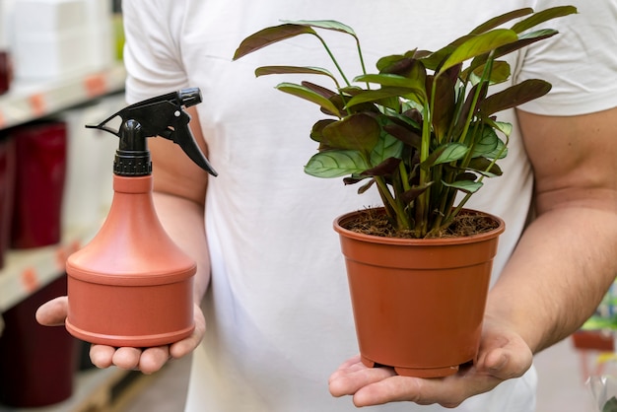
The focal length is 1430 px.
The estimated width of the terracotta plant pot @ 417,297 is 5.5 inches.
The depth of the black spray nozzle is 42.8 inches.
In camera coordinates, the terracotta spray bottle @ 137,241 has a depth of 43.0 inches.
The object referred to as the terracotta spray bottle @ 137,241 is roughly 7.6 inches long.
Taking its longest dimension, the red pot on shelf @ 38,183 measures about 7.7 inches.
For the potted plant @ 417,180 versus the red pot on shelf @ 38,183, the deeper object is the red pot on shelf.
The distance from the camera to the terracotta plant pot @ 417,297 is 41.9 inches.
